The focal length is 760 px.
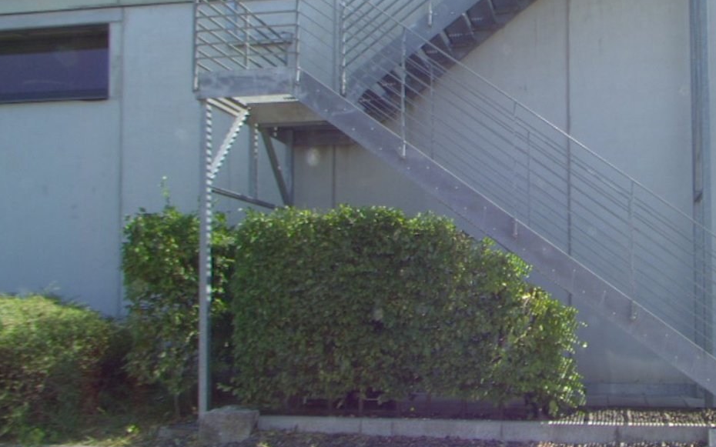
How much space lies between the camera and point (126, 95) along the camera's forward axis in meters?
10.5

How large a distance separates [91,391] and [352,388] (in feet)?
9.15

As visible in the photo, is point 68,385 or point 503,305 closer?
point 503,305

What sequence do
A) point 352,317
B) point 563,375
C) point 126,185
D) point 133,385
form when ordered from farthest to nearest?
point 126,185 > point 133,385 > point 352,317 > point 563,375

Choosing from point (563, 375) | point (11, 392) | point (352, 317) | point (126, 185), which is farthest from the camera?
point (126, 185)

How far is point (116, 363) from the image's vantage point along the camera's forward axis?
8.82 m

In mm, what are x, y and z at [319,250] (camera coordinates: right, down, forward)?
(-325, 238, 6989)

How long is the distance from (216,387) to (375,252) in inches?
105

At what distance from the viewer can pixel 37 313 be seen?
8065 mm

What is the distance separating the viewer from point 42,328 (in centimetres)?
781

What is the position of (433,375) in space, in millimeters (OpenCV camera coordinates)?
(706, 1362, 6938)

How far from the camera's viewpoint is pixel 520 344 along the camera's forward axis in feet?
21.3

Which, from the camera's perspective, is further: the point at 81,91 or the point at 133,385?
the point at 81,91

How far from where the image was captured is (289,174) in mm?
9541

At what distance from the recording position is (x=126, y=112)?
10.5 metres

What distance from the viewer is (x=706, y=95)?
24.0ft

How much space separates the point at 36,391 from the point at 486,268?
14.7 feet

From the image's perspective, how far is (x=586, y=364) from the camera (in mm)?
8370

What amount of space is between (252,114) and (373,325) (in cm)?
284

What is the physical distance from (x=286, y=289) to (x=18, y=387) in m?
2.85

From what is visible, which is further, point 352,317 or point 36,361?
point 36,361

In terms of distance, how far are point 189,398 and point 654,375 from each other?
16.5 ft

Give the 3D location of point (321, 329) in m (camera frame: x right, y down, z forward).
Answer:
(-0.33, 0.96, 7.22)
